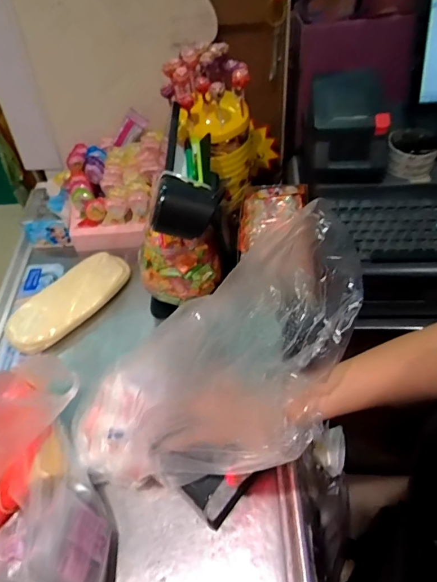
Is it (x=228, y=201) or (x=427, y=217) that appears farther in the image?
(x=228, y=201)

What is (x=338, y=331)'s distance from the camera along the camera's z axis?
1.304 feet

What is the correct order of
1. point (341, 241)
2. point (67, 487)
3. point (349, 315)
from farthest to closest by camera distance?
point (341, 241) → point (67, 487) → point (349, 315)

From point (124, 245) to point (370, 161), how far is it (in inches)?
19.22

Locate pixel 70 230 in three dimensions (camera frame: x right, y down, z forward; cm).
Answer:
(-29.8, -12.3, 86.8)

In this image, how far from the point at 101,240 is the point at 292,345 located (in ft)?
1.844

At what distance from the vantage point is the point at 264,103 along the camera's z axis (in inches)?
33.74

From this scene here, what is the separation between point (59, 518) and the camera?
50.1 centimetres

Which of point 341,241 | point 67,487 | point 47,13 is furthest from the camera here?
point 47,13

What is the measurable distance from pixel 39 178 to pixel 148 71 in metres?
0.351

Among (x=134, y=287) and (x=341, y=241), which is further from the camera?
(x=134, y=287)

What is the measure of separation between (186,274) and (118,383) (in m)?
0.199

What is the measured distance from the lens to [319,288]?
0.435 meters

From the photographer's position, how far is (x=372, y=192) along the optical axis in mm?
717

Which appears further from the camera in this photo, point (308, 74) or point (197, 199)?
point (308, 74)

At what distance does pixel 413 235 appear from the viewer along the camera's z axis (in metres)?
0.664

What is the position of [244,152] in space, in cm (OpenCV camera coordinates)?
(4.7, -25.0, 77.6)

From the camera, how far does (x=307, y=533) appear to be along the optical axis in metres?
0.545

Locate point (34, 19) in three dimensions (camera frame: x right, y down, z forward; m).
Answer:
(-0.325, -0.479, 0.757)

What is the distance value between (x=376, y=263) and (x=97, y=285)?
498 mm

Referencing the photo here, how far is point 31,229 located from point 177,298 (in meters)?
0.367

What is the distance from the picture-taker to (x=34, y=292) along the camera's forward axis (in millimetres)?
838

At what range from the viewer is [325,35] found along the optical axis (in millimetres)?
905
